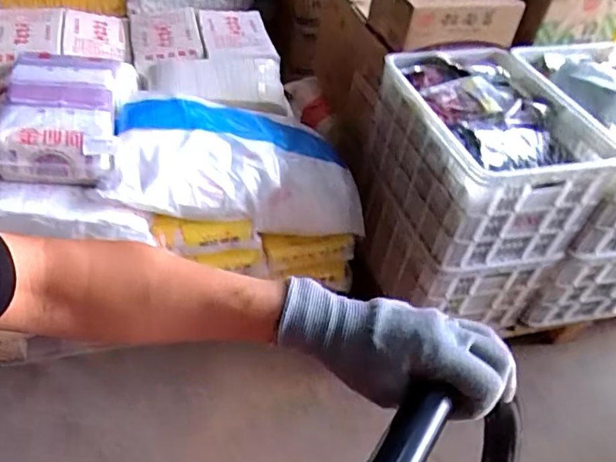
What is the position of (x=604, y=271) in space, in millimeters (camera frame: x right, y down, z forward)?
(763, 108, 1524)

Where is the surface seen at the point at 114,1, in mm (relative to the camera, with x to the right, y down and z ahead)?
(-899, -1067, 2413)

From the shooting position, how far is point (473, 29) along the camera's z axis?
62.79 inches

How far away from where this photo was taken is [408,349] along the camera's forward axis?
0.347 metres

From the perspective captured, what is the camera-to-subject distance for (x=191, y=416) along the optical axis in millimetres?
1426

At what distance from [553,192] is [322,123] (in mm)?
1122

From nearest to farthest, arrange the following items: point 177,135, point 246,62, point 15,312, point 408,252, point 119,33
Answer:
point 15,312
point 177,135
point 408,252
point 246,62
point 119,33

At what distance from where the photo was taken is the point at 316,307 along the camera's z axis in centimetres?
36.7

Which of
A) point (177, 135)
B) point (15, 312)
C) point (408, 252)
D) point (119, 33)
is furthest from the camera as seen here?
point (119, 33)

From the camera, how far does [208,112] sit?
4.748 feet

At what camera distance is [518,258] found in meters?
1.395

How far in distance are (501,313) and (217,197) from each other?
85.4 centimetres

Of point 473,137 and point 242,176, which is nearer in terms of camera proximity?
point 473,137

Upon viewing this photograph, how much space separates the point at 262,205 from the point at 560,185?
686 millimetres

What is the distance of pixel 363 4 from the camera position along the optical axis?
199.0 cm

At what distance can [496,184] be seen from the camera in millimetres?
1186

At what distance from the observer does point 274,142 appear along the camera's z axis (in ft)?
4.794

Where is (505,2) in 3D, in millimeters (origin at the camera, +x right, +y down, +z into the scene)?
(532, -627, 1579)

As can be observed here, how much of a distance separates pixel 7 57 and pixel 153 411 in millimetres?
1250

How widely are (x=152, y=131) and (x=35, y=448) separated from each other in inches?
33.90

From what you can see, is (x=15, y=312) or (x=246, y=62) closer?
(x=15, y=312)

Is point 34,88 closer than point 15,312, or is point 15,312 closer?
point 15,312

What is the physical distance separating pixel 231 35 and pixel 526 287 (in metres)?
1.324
